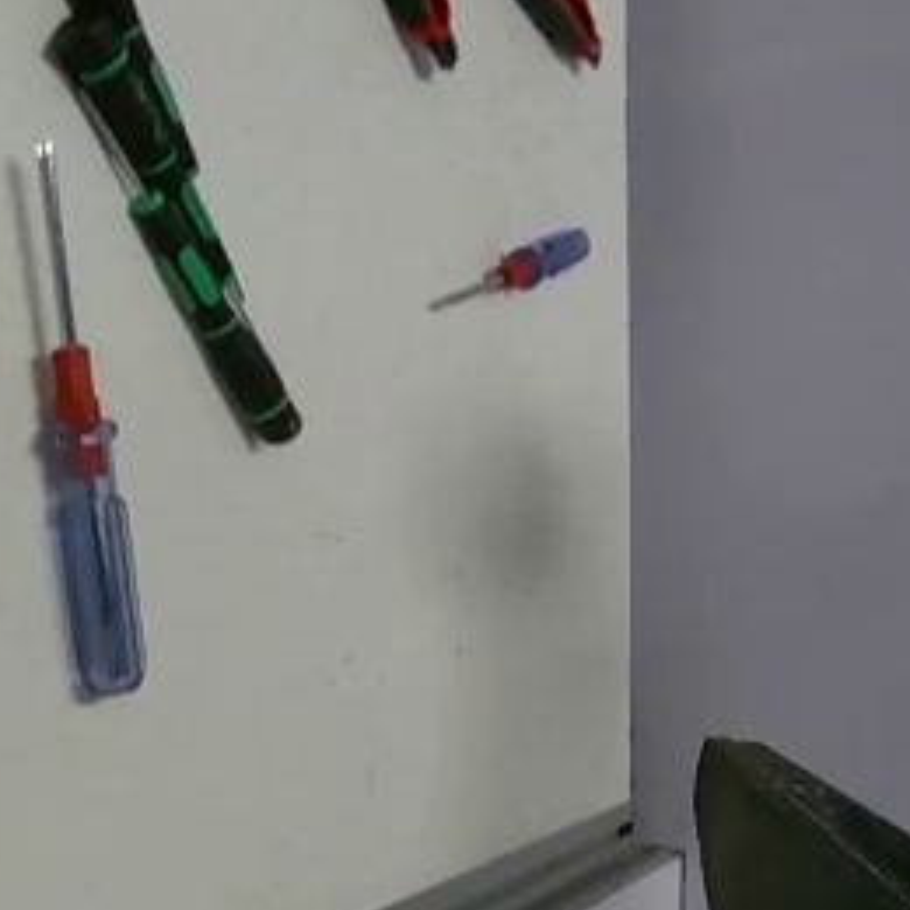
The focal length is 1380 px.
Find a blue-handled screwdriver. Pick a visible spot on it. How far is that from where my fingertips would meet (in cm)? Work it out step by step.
Where the fingertips would meet: pixel (316, 770), depth: about 14.9 cm
Blue-handled screwdriver: pixel (92, 512), depth: about 40.6 cm
Forward = object depth - fingertip depth = 40.6 - 14.9 = 25.7 cm
Right of the fingertips: about -7.5 cm
Down from the fingertips: about -4.7 cm
Straight-line distance = sqrt(forward^2 + right^2 + down^2) = sqrt(25.7^2 + (-7.5)^2 + (-4.7)^2) = 27.2 cm
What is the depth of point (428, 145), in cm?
60.2
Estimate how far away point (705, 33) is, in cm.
86.6
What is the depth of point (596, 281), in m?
0.776
